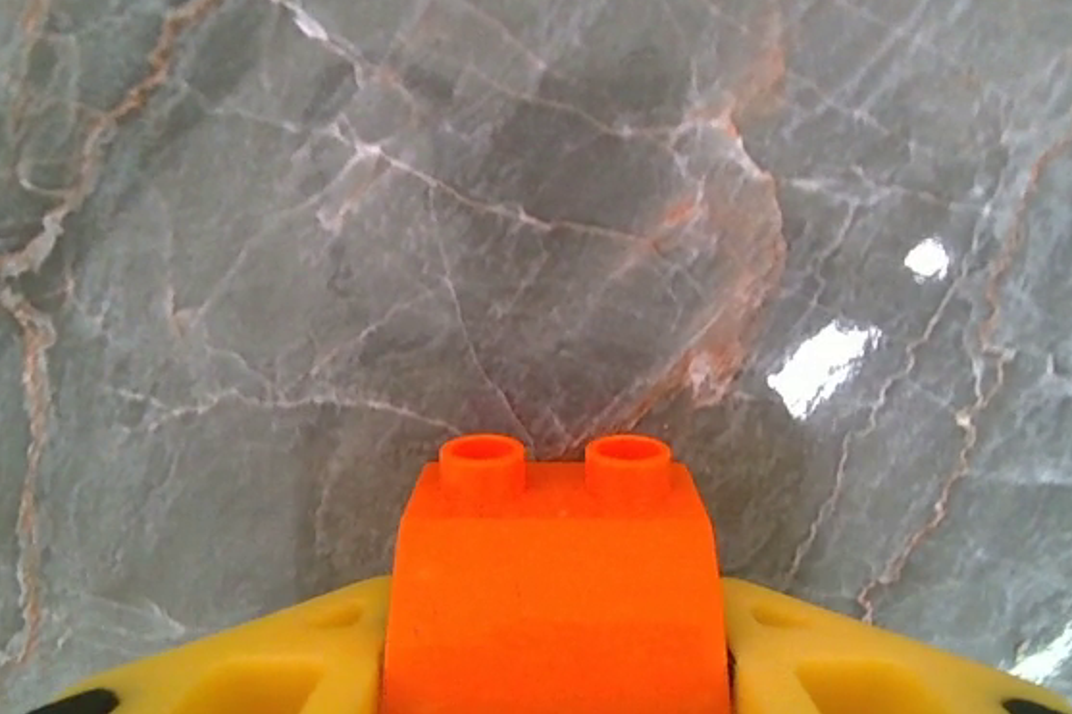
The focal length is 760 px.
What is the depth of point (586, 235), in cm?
8.6
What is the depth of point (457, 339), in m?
0.088
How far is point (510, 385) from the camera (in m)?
0.089
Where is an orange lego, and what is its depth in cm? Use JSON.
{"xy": [557, 641], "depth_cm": 6.9}
